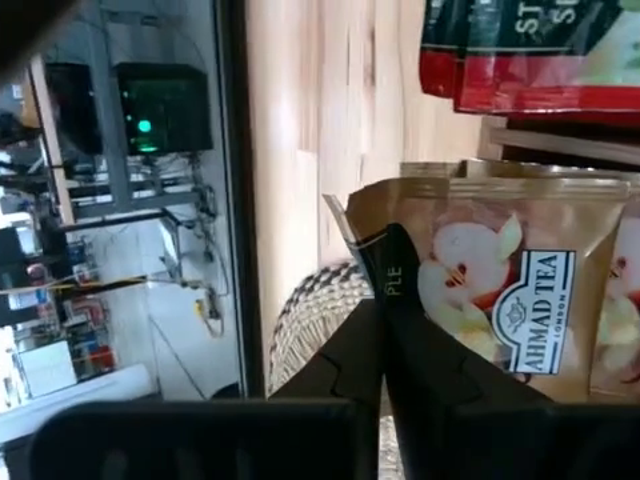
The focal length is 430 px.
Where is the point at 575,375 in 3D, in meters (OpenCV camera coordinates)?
(0.064, 0.034, 0.104)

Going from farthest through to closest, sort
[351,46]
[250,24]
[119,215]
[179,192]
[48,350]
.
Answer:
[48,350]
[179,192]
[119,215]
[250,24]
[351,46]

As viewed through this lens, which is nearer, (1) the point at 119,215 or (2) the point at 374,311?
(2) the point at 374,311

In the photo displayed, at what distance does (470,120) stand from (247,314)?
0.935 ft

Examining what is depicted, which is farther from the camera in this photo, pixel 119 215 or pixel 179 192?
pixel 179 192

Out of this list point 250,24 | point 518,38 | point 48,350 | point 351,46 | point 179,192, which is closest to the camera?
point 518,38

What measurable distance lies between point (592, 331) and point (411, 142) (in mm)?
132

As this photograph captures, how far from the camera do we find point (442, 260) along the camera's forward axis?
0.100 m

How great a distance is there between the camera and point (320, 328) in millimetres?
309

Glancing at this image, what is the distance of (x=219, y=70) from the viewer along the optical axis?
13.29 inches

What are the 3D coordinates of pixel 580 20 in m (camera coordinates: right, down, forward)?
(0.051, -0.043, 0.082)

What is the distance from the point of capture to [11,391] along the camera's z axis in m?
3.663

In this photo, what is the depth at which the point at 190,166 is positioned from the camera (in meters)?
3.070

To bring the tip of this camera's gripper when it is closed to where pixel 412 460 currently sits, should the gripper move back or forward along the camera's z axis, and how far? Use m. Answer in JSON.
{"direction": "back", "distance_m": 0.030}

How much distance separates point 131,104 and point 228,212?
8.074 feet

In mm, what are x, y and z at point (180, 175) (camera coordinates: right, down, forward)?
(-965, -450, 3066)

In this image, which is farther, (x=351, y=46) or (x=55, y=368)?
(x=55, y=368)

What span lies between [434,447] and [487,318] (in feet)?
0.148

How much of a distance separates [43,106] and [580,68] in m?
2.902

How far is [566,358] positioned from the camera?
0.103m

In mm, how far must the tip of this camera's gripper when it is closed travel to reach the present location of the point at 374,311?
15

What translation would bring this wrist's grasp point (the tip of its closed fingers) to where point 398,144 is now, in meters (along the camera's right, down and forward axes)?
(0.023, -0.068, 0.109)

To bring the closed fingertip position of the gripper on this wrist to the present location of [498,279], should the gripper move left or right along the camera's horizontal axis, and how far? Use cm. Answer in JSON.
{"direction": "right", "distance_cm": 2.6}

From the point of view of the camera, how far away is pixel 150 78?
8.184 ft

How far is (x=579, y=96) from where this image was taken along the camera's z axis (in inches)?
3.44

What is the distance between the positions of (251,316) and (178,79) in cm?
246.5

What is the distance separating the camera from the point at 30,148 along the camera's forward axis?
8.744 ft
